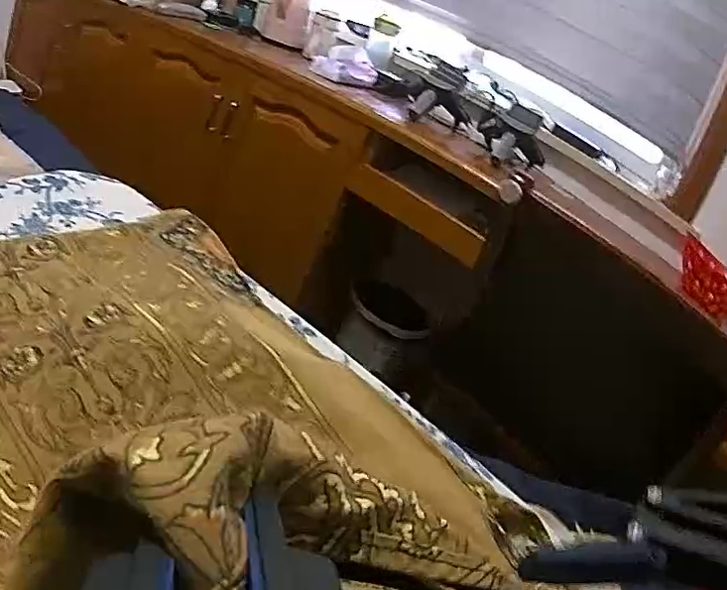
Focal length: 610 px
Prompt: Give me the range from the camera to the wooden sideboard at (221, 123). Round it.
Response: Maybe 149 centimetres.

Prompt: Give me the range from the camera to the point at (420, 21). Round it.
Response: Maybe 167 centimetres.

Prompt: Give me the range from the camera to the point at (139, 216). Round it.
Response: Maybe 44 centimetres.

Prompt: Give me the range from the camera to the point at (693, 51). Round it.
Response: Maybe 132 centimetres.

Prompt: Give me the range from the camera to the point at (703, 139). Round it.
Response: Maybe 132 centimetres.

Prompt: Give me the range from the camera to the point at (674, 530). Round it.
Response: Maybe 22 centimetres.

